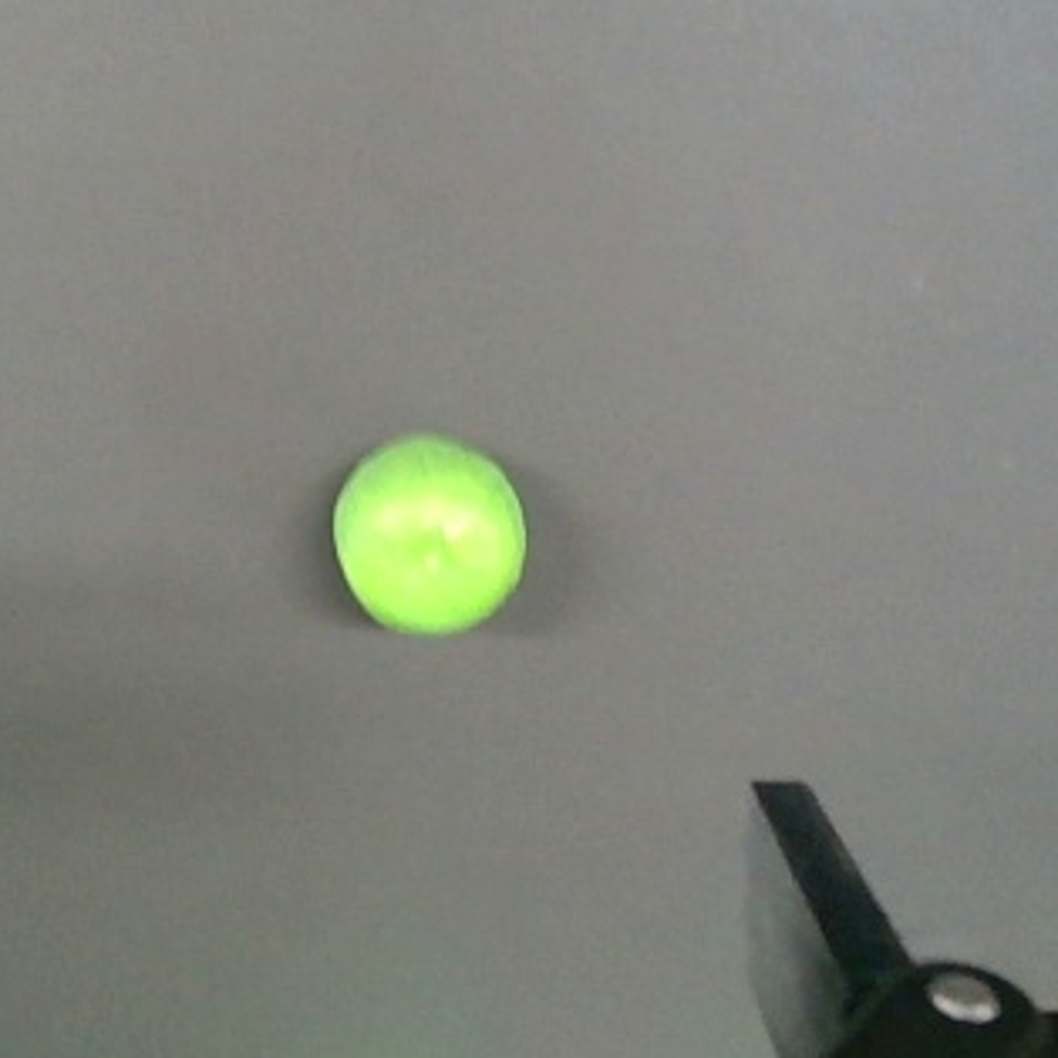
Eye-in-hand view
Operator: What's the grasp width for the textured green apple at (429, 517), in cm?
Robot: About 7.2 cm
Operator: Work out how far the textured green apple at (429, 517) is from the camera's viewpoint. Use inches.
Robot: About 19.1 in
